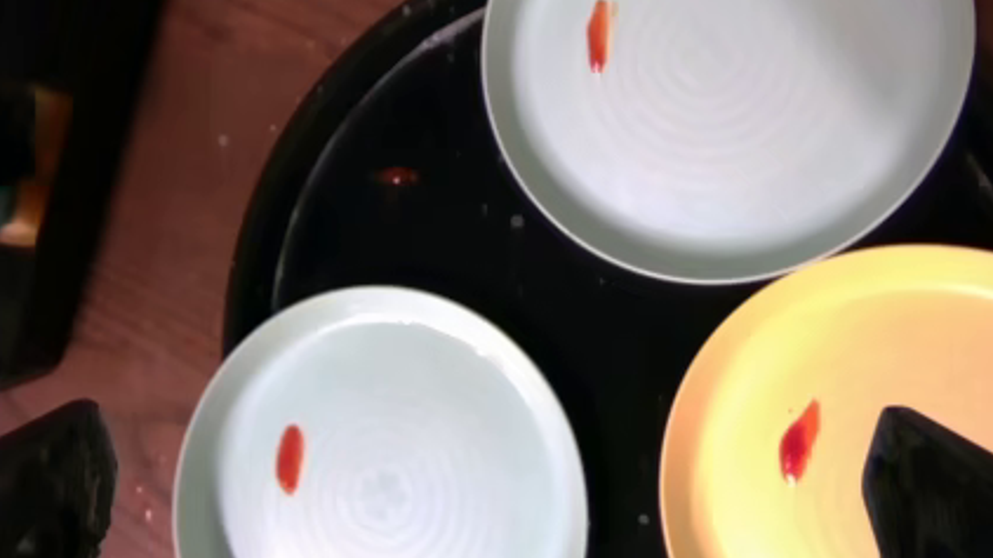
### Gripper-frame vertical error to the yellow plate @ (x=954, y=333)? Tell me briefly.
The gripper should go 0.090 m down.

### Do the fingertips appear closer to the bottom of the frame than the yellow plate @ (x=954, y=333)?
Yes.

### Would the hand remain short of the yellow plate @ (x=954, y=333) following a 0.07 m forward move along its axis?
yes

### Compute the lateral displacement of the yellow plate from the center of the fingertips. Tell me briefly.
It comes to 0.171 m to the right.

